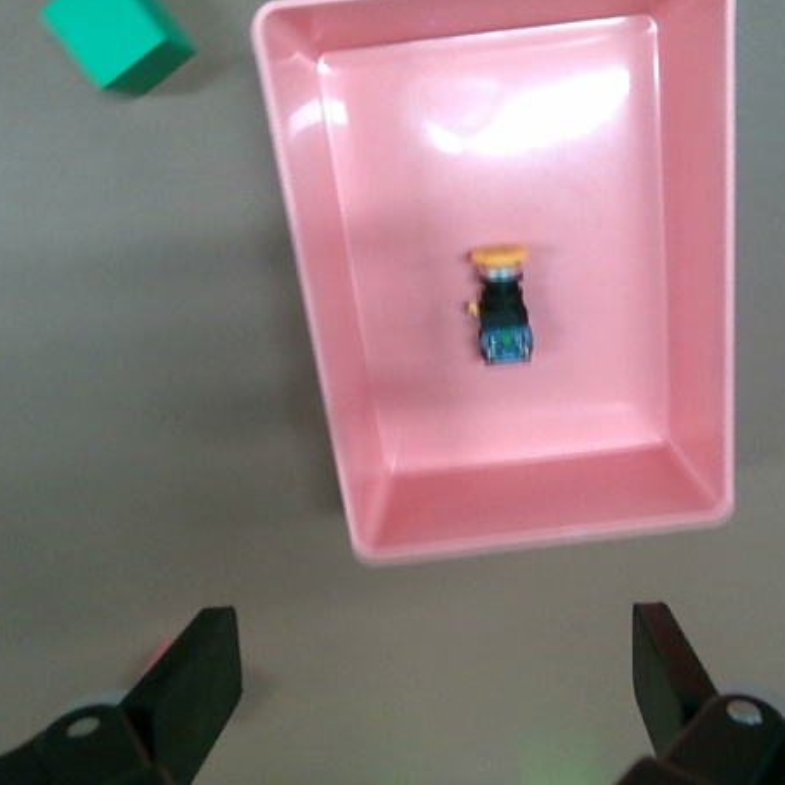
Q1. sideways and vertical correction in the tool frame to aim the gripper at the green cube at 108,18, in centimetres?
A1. Left 19.5 cm / up 23.2 cm.

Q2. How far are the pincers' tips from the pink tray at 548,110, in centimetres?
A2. About 35.9 cm.

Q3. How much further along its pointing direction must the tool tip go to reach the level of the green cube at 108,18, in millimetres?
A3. About 238 mm.

